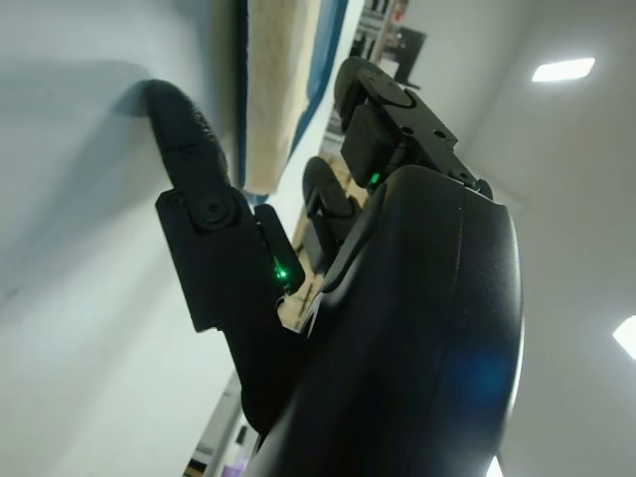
How far does the camera sit from the point at (424,385)? I need it in centimeters.
Its depth is about 5.0 cm.
Which lies at a shorter distance from the camera: the point at (390,421) or the point at (256,263)?
The point at (390,421) is closer to the camera.
What is the depth value of the point at (415,403)? I need it in centimeters.
Estimated at 4.9 cm.
What is the true 3D distance from the point at (415,403) to the point at (424,385)? I need it in centimeters.
Estimated: 0.3 cm.
